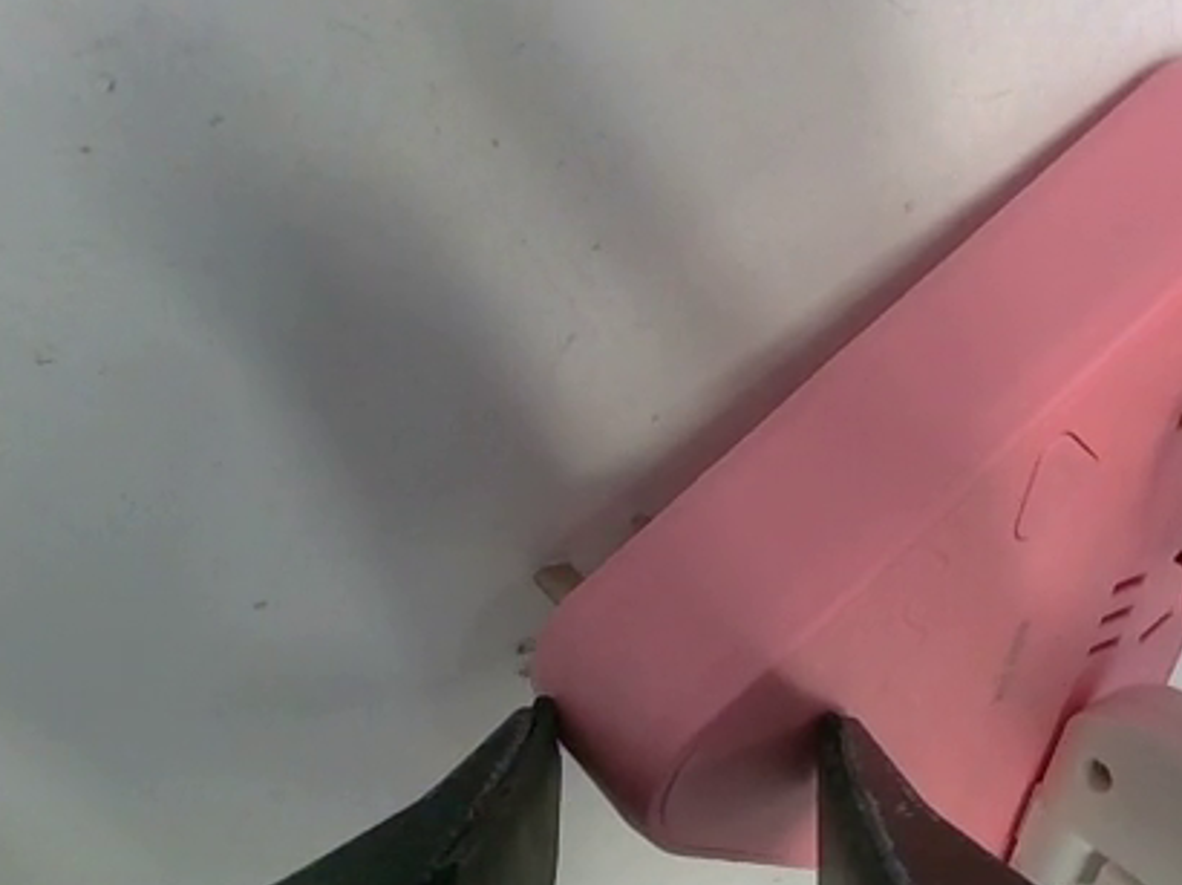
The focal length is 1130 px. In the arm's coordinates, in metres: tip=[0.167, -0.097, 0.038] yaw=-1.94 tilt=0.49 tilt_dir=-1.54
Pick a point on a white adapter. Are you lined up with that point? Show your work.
White adapter: at (1177, 831)
Where the gripper would land: (694, 735)
Offset right in the image ≈ 0.071 m
Offset up in the image ≈ -0.031 m
Image right, in the arm's axes = (cos(yaw), sin(yaw)) = (cos(-1.94), sin(-1.94)) = (-0.361, -0.933)
Image up, in the arm's axes = (-sin(yaw), cos(yaw)) = (0.933, -0.361)
Move = offset right × image right + offset up × image up = 0.071 × (-0.361, -0.933) + (-0.031) × (0.933, -0.361) = (-0.055, -0.055) m
Goal = tip + move = (0.167, -0.097) + (-0.055, -0.055) = (0.112, -0.152) m
Length of the move = √((-0.055)² + (-0.055)²) = 0.078 m
Lined up (within 0.02 m)? 0.078 ≥ 0.02, so no
